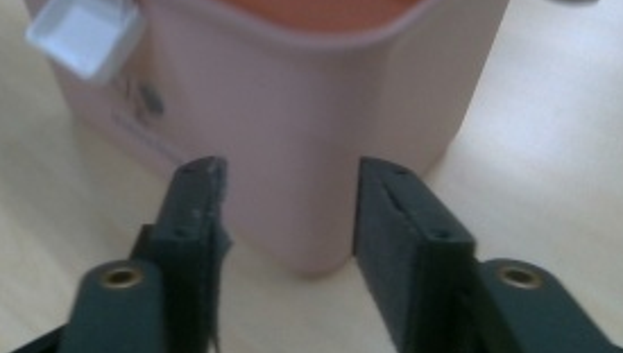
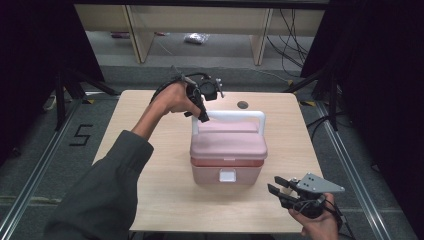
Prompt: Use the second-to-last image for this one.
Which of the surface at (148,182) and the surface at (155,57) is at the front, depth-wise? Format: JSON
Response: {"answer": "surface at (155,57)"}

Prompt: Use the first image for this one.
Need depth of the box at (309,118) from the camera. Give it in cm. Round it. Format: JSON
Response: {"answer_cm": 16}

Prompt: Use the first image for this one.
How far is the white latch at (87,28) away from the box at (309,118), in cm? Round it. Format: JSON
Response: {"answer_cm": 10}

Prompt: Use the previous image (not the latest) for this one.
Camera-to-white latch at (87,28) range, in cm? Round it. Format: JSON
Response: {"answer_cm": 18}

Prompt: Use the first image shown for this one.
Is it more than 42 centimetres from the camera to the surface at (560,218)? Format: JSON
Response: {"answer": false}

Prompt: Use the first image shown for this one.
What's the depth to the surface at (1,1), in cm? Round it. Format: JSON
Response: {"answer_cm": 40}

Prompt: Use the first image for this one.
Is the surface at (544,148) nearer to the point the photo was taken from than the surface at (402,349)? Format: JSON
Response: {"answer": false}

